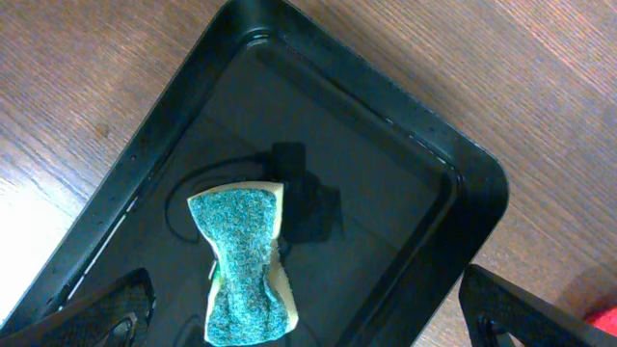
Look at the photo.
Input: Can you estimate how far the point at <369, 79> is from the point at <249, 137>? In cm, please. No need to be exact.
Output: 8 centimetres
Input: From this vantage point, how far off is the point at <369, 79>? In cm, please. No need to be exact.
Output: 18 centimetres
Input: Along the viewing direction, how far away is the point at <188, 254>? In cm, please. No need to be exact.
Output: 20 centimetres
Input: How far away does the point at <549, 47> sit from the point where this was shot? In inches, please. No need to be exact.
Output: 9 inches
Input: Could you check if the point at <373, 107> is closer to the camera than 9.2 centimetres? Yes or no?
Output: No
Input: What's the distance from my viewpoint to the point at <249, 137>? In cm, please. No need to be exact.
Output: 20 centimetres
